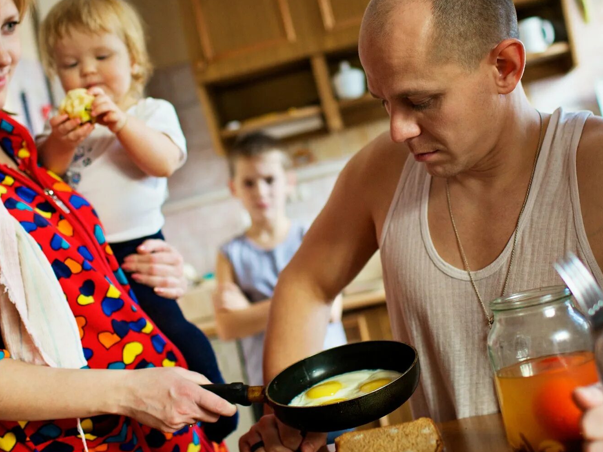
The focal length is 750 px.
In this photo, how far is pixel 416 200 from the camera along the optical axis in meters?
1.35

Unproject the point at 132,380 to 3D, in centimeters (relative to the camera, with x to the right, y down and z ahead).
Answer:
(-26, 23, 114)

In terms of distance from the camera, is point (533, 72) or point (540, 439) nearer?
point (540, 439)

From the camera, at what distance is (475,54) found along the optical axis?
1.16 metres

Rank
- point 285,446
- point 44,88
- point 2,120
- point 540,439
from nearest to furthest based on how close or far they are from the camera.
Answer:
point 540,439
point 285,446
point 2,120
point 44,88

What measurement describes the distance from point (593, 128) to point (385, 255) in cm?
42

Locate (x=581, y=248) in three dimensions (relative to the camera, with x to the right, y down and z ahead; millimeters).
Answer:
(425, 34, 1133)

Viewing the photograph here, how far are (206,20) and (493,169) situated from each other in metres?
2.90

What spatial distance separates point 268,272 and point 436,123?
5.99ft

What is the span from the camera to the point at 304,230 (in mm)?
3068

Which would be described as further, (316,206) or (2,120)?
(316,206)

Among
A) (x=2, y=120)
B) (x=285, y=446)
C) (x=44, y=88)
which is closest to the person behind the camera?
(x=285, y=446)

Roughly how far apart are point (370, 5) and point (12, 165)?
765 mm

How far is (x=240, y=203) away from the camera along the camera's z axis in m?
4.16

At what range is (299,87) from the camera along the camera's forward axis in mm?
4111

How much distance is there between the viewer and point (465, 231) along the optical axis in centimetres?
129

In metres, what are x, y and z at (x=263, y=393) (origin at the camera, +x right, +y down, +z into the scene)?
(-0.05, 0.24, 1.05)

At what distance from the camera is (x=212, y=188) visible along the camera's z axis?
4.22 metres

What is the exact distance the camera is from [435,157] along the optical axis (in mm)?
1200

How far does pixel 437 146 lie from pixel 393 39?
0.61ft

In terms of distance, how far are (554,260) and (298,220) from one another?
2.78m

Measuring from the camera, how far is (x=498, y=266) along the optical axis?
1.21 m

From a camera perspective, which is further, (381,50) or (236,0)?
(236,0)
